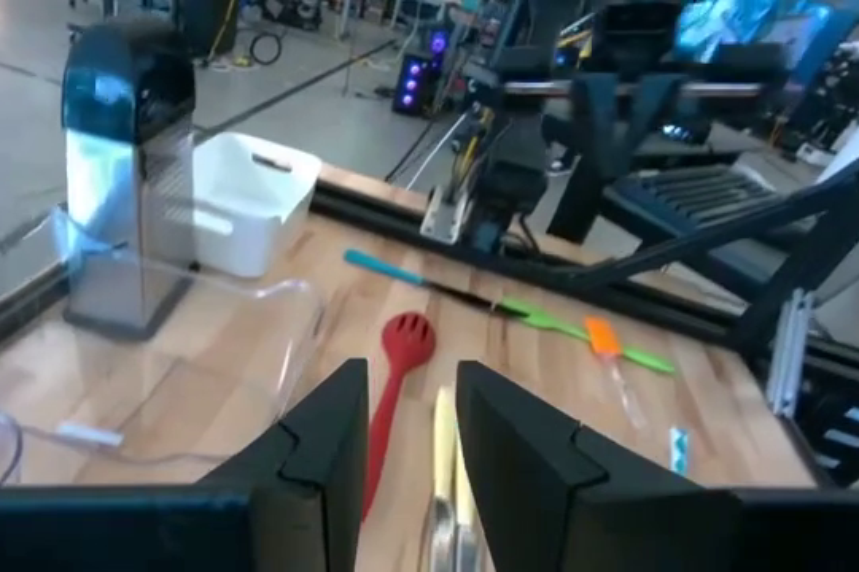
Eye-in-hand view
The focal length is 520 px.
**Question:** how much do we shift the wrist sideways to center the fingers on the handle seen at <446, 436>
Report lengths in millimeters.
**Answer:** 54 mm to the right or so.

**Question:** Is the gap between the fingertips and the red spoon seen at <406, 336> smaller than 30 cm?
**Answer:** no

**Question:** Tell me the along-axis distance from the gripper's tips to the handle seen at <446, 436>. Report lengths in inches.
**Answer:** 10.2 in in the pointing direction.

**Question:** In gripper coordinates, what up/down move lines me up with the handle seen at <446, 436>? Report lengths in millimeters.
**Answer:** In the gripper's own frame, the vertical correction needed to align with the handle seen at <446, 436> is 201 mm down.

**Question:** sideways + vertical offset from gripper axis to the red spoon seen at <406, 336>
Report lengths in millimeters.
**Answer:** Move the gripper 27 mm to the right and 162 mm down.

